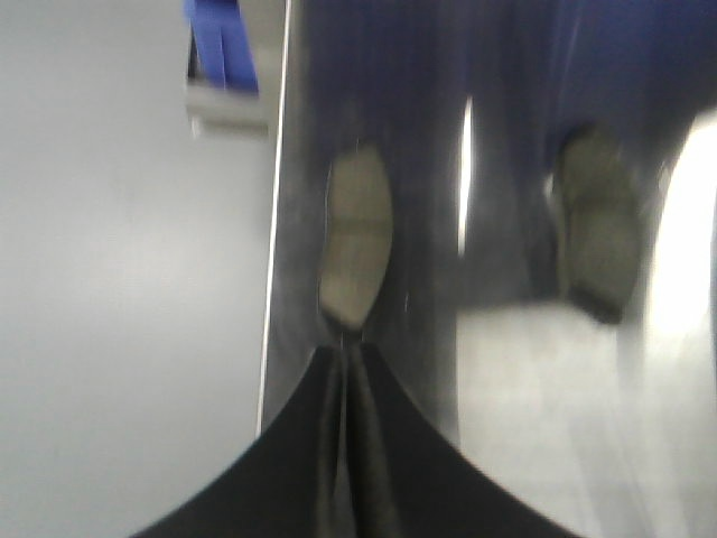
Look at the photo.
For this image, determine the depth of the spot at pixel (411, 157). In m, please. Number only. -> 0.300
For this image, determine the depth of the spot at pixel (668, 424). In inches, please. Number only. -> 9.9
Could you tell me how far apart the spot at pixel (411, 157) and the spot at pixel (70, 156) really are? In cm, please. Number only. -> 111.8
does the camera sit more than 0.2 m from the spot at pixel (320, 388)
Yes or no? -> No
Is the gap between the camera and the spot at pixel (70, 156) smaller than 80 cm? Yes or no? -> No
